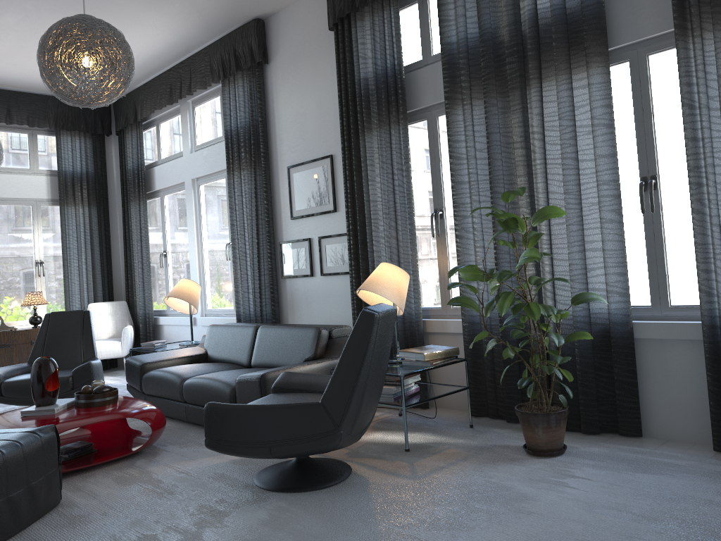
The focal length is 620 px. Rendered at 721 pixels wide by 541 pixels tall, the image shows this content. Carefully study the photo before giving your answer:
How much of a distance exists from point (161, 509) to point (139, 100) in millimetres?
5544

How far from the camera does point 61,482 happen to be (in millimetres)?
2905

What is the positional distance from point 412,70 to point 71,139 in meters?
4.86

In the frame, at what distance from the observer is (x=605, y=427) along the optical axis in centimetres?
340

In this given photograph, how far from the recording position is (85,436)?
4083 millimetres

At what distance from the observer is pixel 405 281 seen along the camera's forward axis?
3832mm

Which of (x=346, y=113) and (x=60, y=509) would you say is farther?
(x=346, y=113)

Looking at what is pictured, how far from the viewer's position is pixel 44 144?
7402mm

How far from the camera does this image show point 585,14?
134 inches

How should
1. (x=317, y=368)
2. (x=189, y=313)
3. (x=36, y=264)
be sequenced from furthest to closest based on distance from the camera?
(x=36, y=264), (x=189, y=313), (x=317, y=368)

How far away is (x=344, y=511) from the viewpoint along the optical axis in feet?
8.43

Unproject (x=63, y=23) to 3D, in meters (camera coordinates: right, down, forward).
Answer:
(-1.60, -1.19, 3.35)

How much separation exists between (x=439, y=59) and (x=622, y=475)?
2.82 m

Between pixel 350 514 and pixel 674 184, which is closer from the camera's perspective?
pixel 350 514

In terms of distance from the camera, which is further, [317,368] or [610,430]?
[317,368]

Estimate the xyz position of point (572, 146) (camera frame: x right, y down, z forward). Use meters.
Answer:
(1.17, -0.55, 3.45)

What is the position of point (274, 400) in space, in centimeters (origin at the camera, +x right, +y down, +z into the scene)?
(-43, 77, 311)

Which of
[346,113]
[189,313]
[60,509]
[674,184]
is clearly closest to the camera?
[60,509]

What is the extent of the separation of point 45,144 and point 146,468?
5.40 metres

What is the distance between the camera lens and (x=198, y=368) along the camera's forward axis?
4501mm

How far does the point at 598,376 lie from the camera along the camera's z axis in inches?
134

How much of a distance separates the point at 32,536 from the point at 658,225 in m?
3.26

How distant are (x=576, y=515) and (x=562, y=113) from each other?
6.93 ft
